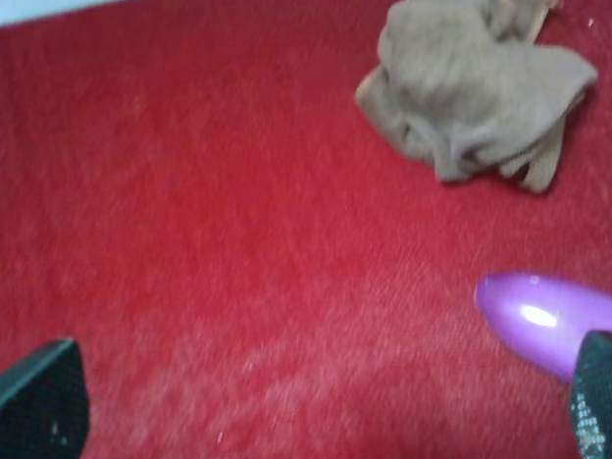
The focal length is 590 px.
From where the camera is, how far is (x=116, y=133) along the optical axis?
0.34 meters

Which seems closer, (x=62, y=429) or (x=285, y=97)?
(x=62, y=429)

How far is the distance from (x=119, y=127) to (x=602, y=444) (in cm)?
29.3

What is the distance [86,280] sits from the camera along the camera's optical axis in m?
0.30

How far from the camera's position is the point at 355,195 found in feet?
1.06

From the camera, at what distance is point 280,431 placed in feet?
0.89

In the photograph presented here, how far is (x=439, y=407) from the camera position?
0.28 meters

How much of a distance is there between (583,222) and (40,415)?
0.29 meters

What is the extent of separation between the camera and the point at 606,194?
1.072 ft

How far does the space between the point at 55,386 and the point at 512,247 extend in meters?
0.26

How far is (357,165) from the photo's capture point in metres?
0.33

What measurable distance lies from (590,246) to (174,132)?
0.23m

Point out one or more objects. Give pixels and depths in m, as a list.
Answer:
- brown cloth [478, 85]: 0.299 m

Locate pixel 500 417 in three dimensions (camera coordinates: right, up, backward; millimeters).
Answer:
(89, -86, -274)

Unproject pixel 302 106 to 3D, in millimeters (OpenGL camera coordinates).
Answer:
(-2, 72, -347)

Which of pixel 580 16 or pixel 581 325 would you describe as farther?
pixel 580 16

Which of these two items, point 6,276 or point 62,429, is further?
point 6,276

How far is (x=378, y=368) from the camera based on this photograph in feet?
0.92
